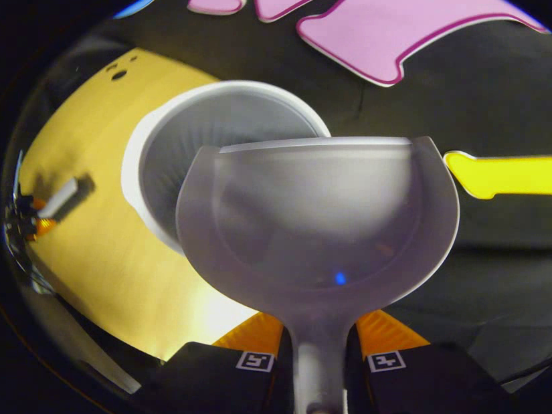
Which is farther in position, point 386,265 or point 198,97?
point 198,97

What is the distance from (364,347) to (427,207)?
0.410 ft

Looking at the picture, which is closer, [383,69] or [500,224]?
[383,69]

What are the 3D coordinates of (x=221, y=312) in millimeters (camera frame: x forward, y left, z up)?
(381, 121, -238)

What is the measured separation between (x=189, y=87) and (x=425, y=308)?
1.054m

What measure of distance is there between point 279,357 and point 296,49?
1.139 feet

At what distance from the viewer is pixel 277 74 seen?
0.975ft

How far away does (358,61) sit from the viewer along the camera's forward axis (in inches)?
7.21

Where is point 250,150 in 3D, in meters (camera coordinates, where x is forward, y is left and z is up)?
(0.182, 0.024, 0.056)

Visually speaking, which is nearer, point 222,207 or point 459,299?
point 222,207

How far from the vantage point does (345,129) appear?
35.9cm

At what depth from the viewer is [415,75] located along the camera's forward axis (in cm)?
15.7

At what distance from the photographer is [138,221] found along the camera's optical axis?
1.202 feet

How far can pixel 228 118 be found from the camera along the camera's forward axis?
26.0 cm

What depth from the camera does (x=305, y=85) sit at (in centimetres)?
29.3

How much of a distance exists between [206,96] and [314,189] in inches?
7.30

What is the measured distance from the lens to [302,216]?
0.542ft
